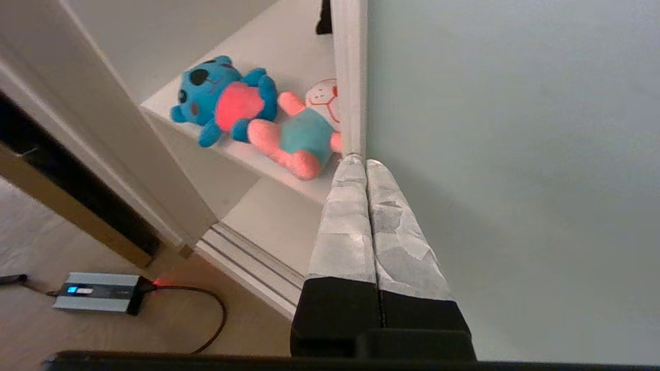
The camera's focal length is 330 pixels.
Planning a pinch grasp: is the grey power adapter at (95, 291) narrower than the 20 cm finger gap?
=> yes
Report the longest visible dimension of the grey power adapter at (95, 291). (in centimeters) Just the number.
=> 24.3
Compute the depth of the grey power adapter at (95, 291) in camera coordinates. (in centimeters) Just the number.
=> 94.9
